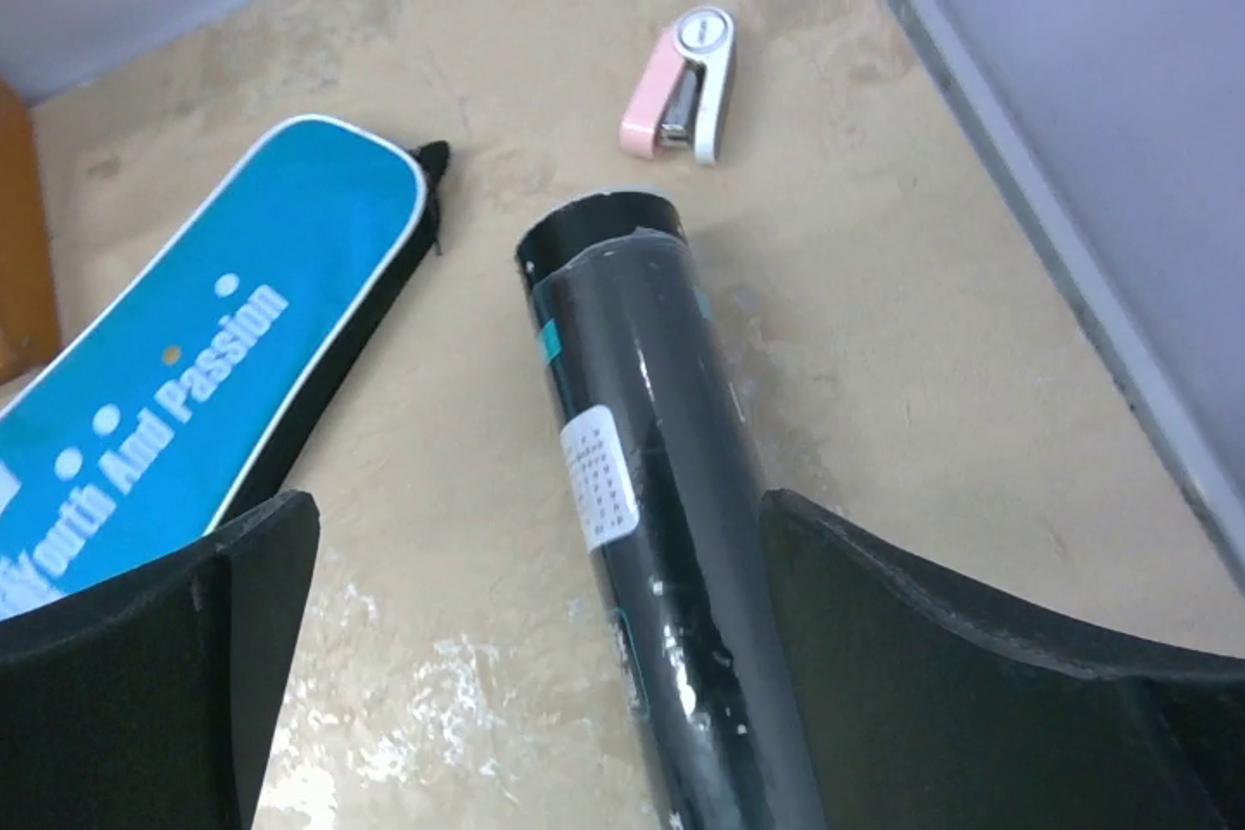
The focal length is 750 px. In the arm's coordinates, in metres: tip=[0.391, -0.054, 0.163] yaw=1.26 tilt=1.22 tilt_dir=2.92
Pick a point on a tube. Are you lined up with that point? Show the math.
Tube: pixel (656, 445)
Spot straight below the gripper: (617, 566)
Offset right in the image ~ 0.014 m
Offset up in the image ~ 0.037 m
Image right, in the arm's axes = (cos(yaw), sin(yaw)) = (cos(1.26), sin(1.26)) = (0.306, 0.952)
Image up, in the arm's axes = (-sin(yaw), cos(yaw)) = (-0.952, 0.306)
Move = offset right * image right + offset up * image up = 0.014 * (0.306, 0.952) + 0.037 * (-0.952, 0.306) = (-0.031, 0.025) m
New position = tip + move = (0.391, -0.054) + (-0.031, 0.025) = (0.360, -0.029) m
Distance to move = sqrt((-0.031)**2 + 0.025**2) = 0.040 m
Lined up (within 0.02 m)? 0.040 >= 0.02, so no
